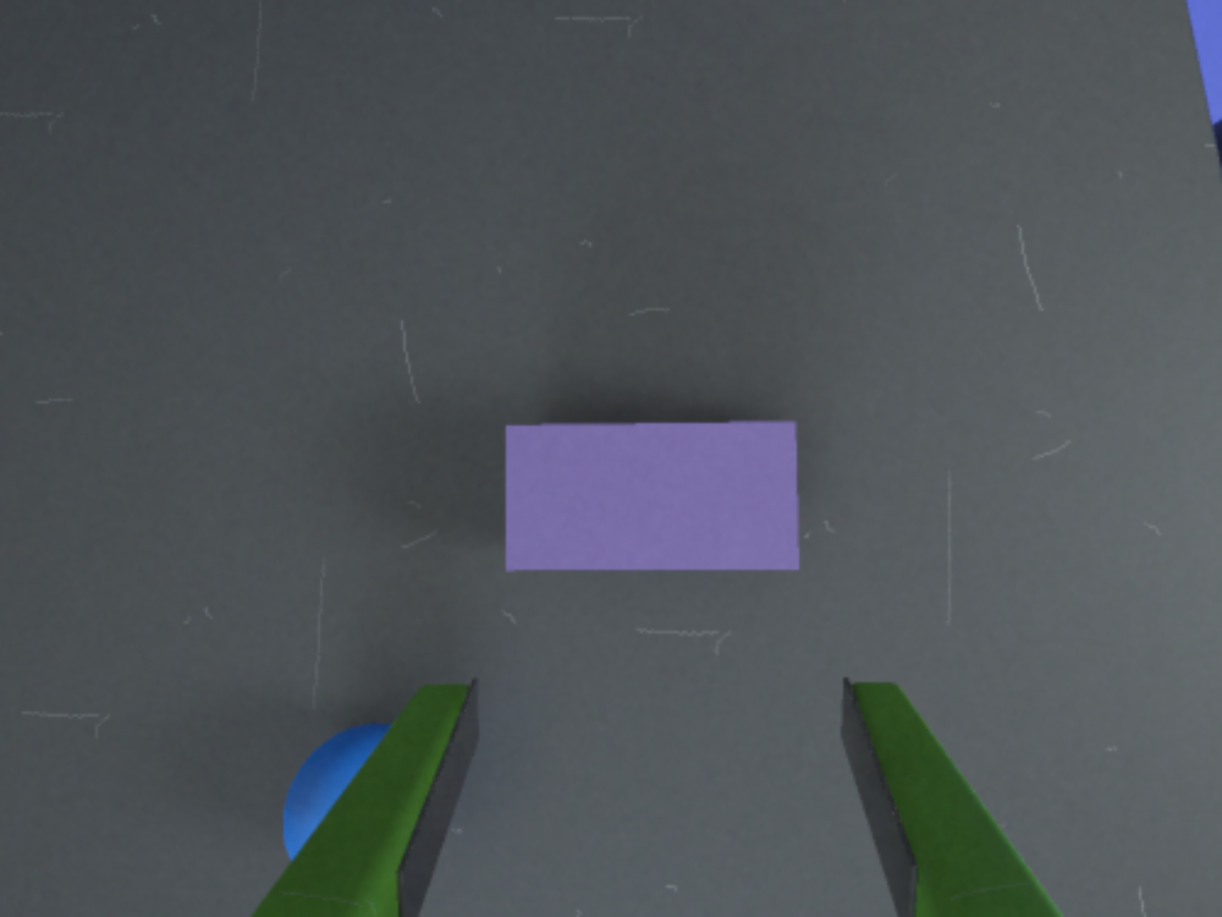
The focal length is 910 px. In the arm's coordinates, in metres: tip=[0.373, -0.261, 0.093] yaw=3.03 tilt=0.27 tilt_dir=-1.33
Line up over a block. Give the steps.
Block: pixel (651, 497)
Going straight down, the gripper lands at: (710, 553)
Gap right in the image ≈ -0.014 m
Gap up in the image ≈ 0.020 m
Image right, in the arm's axes = (cos(yaw), sin(yaw)) = (cos(3.03), sin(3.03)) = (-0.994, 0.111)
Image up, in the arm's axes = (-sin(yaw), cos(yaw)) = (-0.111, -0.994)
Move = gap right × image right + gap up × image up = -0.014 × (-0.994, 0.111) + 0.020 × (-0.111, -0.994) = (0.012, -0.021) m
New position = tip + move = (0.373, -0.261) + (0.012, -0.021) = (0.385, -0.282) m
Length of the move = √(0.012² + (-0.021)²) = 0.024 m
Lined up before moving (within 0.02 m)? 0.024 ≥ 0.02, so no
